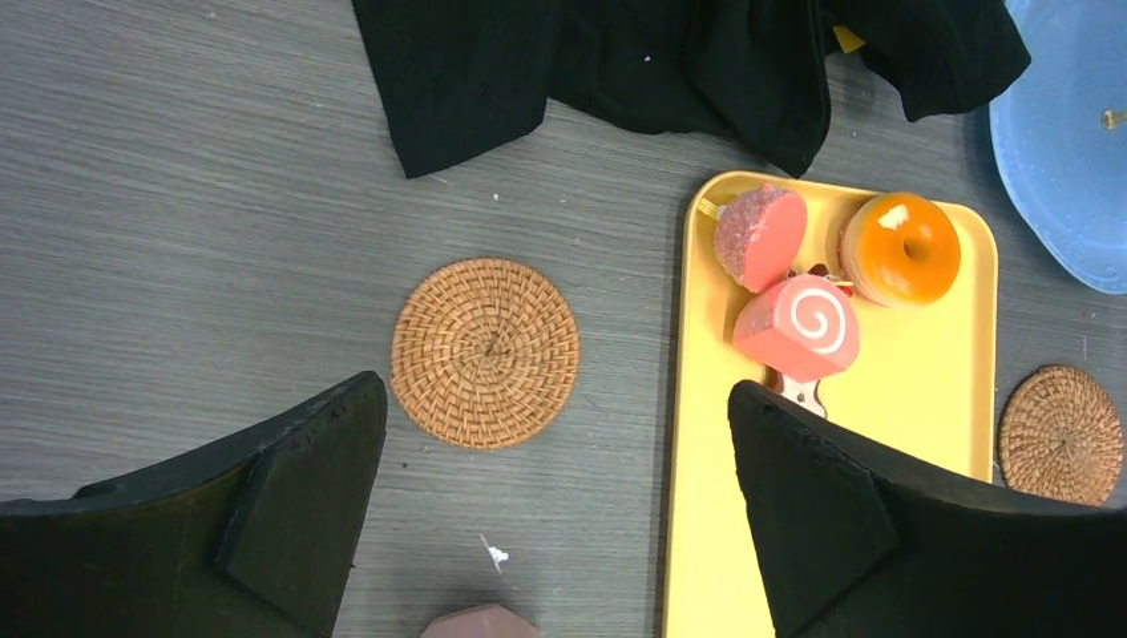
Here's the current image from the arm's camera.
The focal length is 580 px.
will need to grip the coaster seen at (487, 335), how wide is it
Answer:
3.8 inches
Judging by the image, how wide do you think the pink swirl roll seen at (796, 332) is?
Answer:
2.5 inches
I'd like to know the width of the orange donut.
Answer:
2.7 inches
